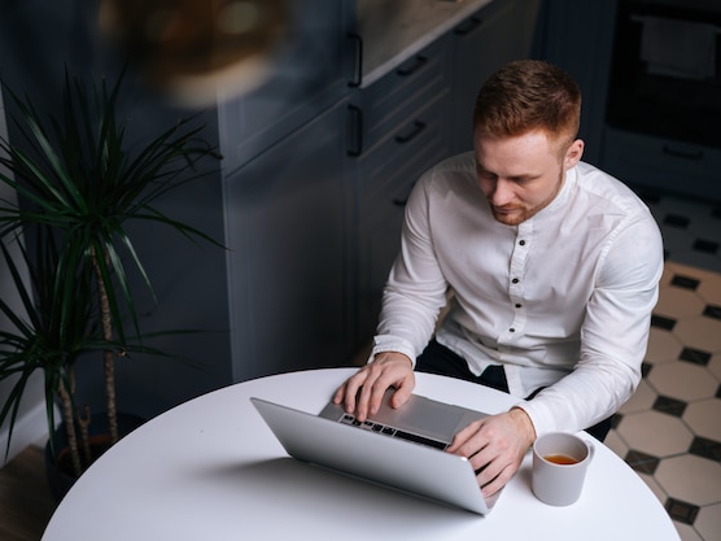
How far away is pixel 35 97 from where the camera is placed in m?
2.76

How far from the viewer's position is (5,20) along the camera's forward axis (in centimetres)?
268

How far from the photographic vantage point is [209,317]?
284cm

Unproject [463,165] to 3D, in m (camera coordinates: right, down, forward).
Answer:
(0.22, -0.23, 2.38)

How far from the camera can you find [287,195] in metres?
2.90

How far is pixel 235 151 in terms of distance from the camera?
8.57 ft

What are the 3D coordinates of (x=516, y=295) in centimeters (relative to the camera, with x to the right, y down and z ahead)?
(33, 5, 235)

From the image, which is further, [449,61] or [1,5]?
[449,61]

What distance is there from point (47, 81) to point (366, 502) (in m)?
1.48

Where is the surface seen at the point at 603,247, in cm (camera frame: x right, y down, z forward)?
(48, -5, 220)

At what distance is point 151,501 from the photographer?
1791mm

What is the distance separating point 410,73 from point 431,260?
104 cm

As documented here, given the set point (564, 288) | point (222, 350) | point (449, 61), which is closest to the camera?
point (564, 288)

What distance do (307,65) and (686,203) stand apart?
214 centimetres

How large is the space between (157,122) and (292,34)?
1.37ft

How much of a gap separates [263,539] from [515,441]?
1.49 feet

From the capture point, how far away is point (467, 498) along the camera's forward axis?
66.3 inches

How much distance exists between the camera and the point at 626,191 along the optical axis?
2.24 metres

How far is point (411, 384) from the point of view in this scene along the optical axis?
2032 millimetres

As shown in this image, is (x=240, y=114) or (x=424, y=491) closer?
(x=424, y=491)

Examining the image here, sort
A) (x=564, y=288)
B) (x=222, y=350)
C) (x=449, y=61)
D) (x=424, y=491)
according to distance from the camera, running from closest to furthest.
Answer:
(x=424, y=491), (x=564, y=288), (x=222, y=350), (x=449, y=61)

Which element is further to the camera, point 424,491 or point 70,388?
point 70,388

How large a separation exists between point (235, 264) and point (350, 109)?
61cm
